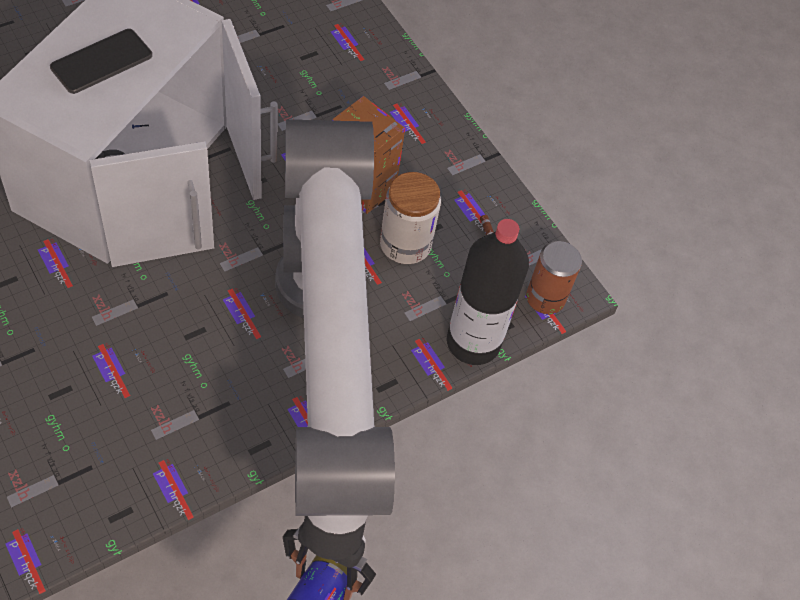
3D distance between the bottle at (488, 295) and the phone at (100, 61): 2 ft
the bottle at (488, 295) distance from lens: 5 ft
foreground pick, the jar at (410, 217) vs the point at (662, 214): The jar at (410, 217)
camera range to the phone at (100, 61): 6 ft
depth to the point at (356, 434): 4 ft
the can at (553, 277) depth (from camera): 6 ft
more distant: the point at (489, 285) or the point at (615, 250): The point at (615, 250)
